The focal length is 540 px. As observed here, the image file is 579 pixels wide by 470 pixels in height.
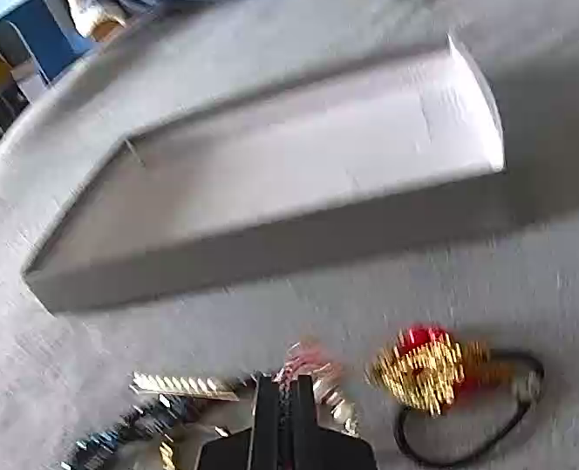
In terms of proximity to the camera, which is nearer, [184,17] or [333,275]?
[333,275]

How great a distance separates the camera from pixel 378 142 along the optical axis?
347mm

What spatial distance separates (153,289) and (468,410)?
187mm

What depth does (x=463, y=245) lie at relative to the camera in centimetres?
24.8

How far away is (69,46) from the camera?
190.4 cm

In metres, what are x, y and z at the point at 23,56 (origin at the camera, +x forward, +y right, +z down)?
(1.976, -1.107, -0.766)

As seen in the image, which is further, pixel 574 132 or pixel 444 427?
pixel 574 132

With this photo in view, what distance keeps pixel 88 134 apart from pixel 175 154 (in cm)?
24.1

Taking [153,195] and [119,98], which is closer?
[153,195]

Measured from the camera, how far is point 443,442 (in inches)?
6.87

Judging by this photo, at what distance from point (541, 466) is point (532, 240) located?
113 mm

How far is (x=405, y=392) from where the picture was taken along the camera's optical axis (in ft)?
0.632

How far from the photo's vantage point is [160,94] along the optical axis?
2.088 ft

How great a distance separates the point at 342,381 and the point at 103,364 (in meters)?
0.142

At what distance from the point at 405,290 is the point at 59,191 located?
413mm

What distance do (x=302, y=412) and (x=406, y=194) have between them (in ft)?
0.484

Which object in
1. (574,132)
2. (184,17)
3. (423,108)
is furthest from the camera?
(184,17)

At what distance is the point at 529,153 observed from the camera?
28.3cm

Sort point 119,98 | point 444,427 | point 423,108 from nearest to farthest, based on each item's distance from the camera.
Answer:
point 444,427 < point 423,108 < point 119,98

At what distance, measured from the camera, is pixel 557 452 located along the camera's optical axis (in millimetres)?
152

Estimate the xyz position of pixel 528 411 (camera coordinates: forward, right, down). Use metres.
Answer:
(0.169, 0.085, 0.061)

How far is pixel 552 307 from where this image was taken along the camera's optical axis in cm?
19.9

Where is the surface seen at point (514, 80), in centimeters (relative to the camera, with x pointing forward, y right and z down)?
(35.4, 16.2, -11.3)
